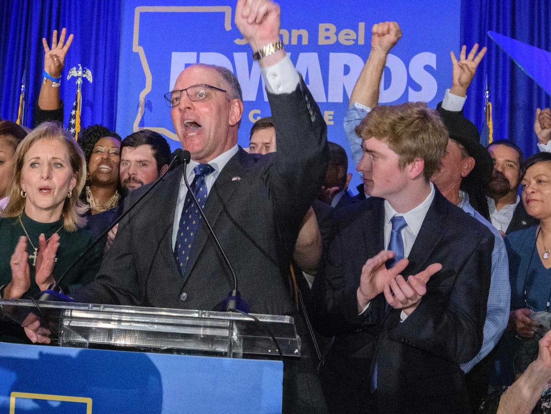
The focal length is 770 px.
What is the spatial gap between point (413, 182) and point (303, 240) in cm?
44

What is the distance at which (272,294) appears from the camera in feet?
7.34

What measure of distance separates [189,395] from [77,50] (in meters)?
6.20

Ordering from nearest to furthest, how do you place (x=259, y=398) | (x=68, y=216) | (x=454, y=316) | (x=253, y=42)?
1. (x=259, y=398)
2. (x=253, y=42)
3. (x=454, y=316)
4. (x=68, y=216)

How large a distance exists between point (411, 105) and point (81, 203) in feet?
4.47

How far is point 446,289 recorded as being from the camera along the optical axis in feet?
8.31

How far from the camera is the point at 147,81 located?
23.1ft

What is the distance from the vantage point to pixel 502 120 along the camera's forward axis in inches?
256

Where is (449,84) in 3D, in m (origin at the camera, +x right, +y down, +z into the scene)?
(1.46, -1.03, 6.44)

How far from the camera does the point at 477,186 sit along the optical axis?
3.96 metres

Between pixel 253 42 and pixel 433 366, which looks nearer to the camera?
pixel 253 42

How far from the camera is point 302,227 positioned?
2.60 meters

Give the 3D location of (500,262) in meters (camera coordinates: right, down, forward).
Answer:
(0.85, 0.21, 2.87)

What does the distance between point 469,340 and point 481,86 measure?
4.51 m

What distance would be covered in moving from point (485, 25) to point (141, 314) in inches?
217

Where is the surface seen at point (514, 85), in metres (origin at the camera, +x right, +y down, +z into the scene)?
(2.05, -1.04, 6.55)

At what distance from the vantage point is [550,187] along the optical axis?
3.56 metres

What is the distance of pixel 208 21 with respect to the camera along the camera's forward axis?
22.8 ft

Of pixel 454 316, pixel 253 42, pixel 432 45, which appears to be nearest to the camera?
pixel 253 42

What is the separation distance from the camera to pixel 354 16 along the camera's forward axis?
263 inches

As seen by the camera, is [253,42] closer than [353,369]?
Yes

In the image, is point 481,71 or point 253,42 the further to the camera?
point 481,71

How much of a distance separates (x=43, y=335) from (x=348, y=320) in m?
0.96
